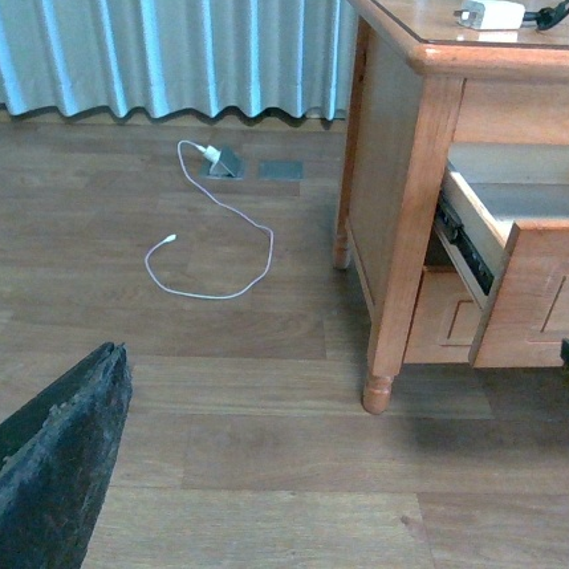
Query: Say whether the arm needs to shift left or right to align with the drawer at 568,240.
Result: In this image, the drawer at 568,240 sits on the gripper's right.
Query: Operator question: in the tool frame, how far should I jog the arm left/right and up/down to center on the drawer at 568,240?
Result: The in-plane displacement from the gripper axis to the drawer at 568,240 amounts to 200 mm to the right and 114 mm down.
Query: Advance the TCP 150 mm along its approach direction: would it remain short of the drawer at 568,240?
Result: Yes.
